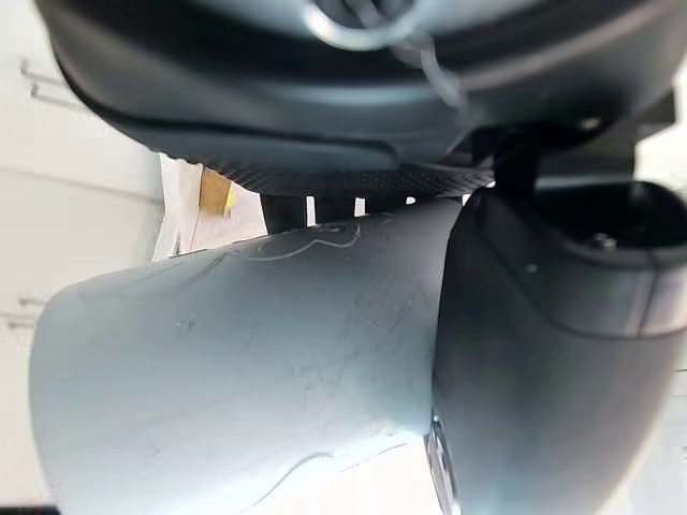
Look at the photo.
Q: From the camera, how far is the spot at pixel column 269, row 414?
A: 66 millimetres, roughly.
Q: From the camera, how far is the spot at pixel column 595, row 124?
A: 49 millimetres, roughly.
Q: From the camera, how far is the spot at pixel column 252, row 309?
A: 72 millimetres, roughly.
Q: From the camera, how far is the spot at pixel column 188, row 457?
A: 64 millimetres, roughly.
Q: From the camera, how far is the spot at pixel column 370, row 305?
A: 74 millimetres, roughly.
Q: From the camera, how far is the spot at pixel column 384, row 70?
A: 44 millimetres, roughly.
Q: Where along the depth axis is the spot at pixel column 164, row 338, counting from the camera?
A: Its depth is about 68 millimetres.
Q: How far is the spot at pixel column 370, row 305 away from the spot at pixel column 384, row 70?
A: About 46 millimetres, straight-line.
